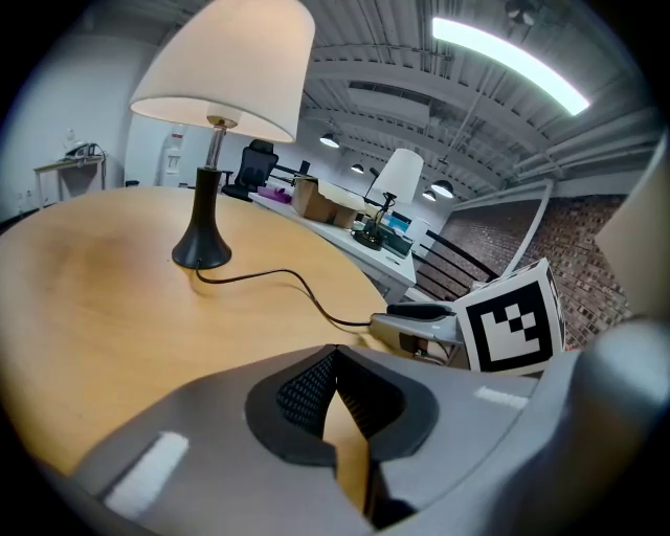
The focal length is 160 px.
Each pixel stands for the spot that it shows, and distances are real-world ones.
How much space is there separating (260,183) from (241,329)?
7.860ft

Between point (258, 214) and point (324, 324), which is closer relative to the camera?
point (324, 324)

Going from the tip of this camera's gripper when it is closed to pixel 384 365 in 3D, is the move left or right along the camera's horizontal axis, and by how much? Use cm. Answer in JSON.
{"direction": "right", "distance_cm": 1.8}

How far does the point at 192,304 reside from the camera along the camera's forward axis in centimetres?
14.4

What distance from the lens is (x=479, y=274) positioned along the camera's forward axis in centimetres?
205.3

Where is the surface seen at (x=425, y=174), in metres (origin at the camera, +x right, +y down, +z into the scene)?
(2.975, -2.960, 4.216)

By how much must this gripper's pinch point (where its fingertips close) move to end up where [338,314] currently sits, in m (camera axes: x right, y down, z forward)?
(0.001, 0.021, 0.127)

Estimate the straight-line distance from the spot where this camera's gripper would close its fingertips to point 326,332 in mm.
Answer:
93

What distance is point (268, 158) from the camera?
187.7 cm

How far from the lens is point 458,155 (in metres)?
2.404

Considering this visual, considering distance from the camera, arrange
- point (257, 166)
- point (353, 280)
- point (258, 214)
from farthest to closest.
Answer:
1. point (257, 166)
2. point (258, 214)
3. point (353, 280)

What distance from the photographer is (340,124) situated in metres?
3.465

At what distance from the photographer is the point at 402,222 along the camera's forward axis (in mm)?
1198

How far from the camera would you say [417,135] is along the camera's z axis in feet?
8.729

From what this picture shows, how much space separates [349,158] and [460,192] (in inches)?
148.42

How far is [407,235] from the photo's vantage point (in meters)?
1.071

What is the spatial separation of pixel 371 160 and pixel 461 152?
2842 millimetres

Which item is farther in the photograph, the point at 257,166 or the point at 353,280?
the point at 257,166

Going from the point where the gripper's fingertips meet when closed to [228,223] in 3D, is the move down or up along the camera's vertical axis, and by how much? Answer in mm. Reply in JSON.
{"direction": "up", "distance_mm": 163}

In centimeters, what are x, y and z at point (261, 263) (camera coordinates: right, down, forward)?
(-12.9, -0.6, 27.0)

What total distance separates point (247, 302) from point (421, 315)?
0.758 feet

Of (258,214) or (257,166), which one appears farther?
(257,166)

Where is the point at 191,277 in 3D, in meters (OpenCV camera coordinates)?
(-0.192, 0.016, 0.172)

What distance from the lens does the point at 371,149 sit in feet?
14.260

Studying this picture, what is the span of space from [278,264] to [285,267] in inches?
0.56

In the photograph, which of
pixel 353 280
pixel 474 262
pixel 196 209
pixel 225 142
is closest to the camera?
pixel 196 209

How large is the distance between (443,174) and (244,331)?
19.169 feet
